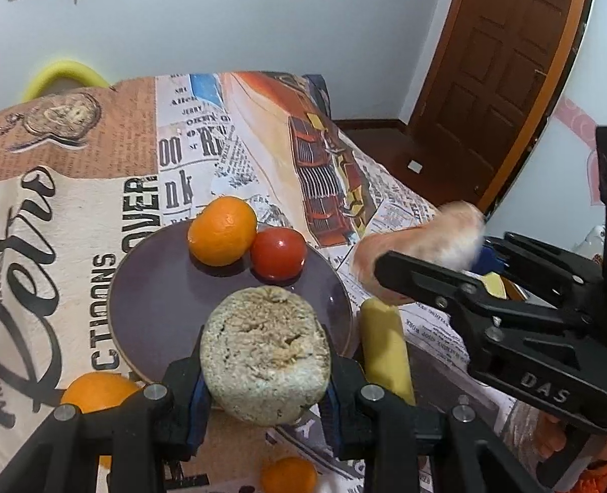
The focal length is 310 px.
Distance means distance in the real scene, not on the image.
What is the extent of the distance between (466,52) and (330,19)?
0.930 meters

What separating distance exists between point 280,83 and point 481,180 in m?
1.707

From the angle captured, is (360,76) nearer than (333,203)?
No

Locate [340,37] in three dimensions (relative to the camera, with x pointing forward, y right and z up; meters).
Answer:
(1.338, 0.224, 1.084)

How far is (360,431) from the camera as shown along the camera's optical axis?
0.220 feet

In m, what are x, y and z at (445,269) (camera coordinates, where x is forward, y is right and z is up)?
(0.125, 0.062, -0.010)

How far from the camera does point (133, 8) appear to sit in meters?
0.739

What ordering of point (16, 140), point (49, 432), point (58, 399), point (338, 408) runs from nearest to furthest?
point (49, 432) → point (338, 408) → point (58, 399) → point (16, 140)

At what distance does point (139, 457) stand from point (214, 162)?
1.178 ft

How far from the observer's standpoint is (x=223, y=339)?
0.090 meters

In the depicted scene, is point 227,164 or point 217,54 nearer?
point 227,164

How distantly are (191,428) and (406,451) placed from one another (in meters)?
0.053

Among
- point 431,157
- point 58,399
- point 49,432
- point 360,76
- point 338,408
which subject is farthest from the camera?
point 431,157

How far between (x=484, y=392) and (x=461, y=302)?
0.699 feet

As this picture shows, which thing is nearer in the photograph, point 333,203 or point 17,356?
point 17,356

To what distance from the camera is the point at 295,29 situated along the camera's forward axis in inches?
46.76

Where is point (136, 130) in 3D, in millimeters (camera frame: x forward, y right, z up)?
(372, -233, 169)

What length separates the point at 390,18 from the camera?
1.378 metres

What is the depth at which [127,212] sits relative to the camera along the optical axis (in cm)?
28.8

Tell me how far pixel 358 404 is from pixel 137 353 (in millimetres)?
163

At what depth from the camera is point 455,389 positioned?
0.239 meters

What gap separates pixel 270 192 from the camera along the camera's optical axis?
35.2 cm

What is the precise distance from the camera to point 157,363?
7.02 inches
